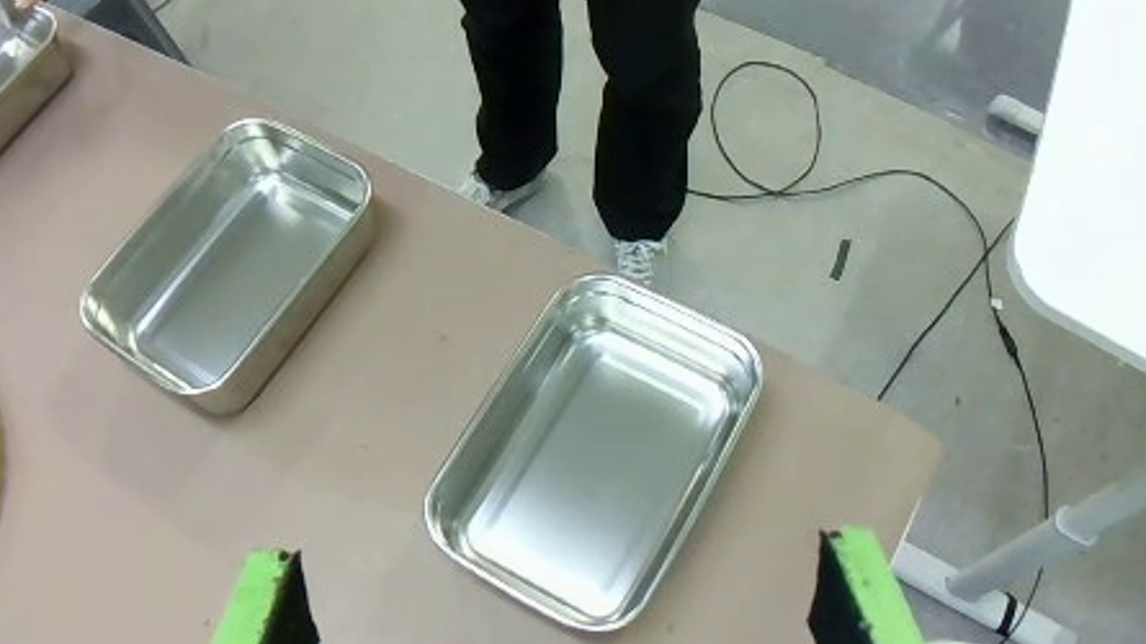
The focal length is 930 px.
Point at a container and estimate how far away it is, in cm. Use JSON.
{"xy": [578, 480], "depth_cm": 53.7}
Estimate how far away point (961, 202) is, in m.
1.669
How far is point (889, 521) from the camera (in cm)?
51.1
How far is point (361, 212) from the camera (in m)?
0.572
